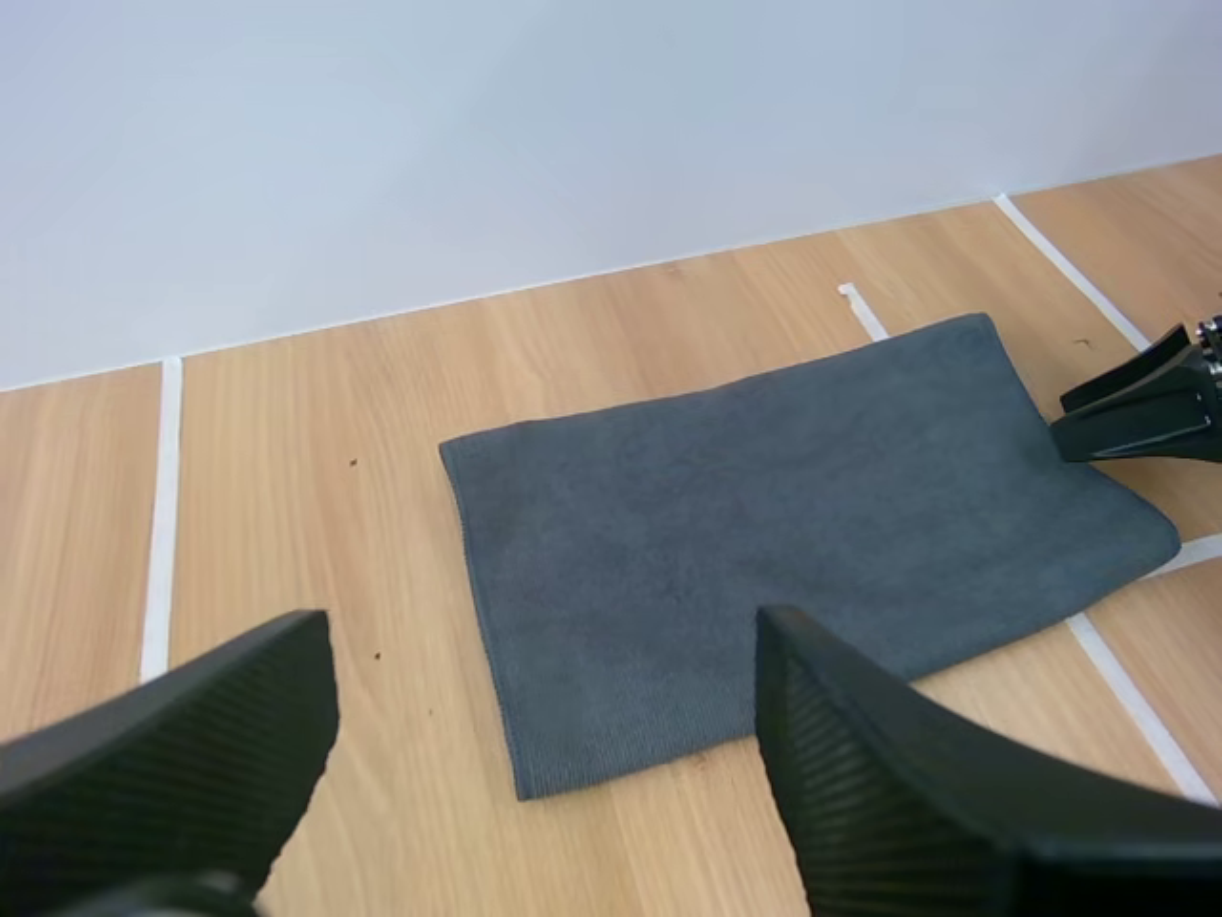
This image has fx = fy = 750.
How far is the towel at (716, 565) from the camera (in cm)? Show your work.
True size: about 34.8 cm
Edge pixels: (479, 622), (1101, 474)
Size in the image = sqrt((1101 - 479)^2 + (622 - 474)^2) = 639 px
Depth = focal length * true size / size in the image = 750 * 34.8 / 639 = 40.8 cm
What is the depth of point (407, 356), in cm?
47.6
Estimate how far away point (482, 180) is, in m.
0.44
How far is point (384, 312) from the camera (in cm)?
49.6
